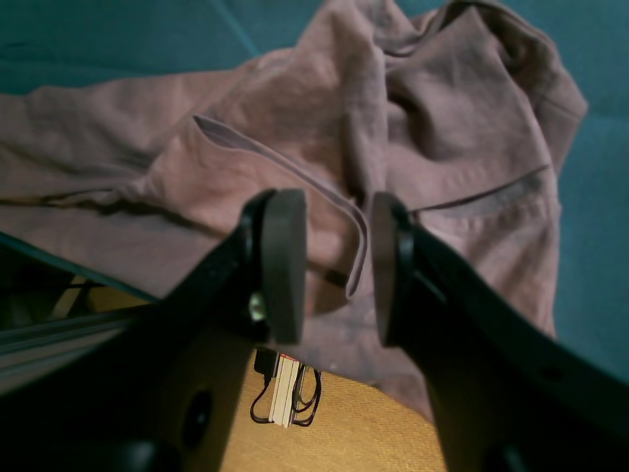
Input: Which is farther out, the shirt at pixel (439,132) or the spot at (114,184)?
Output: spot at (114,184)
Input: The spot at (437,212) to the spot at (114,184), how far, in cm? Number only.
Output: 23.6
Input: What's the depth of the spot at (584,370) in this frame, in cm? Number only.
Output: 5.1
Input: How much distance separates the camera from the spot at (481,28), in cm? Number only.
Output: 15.7
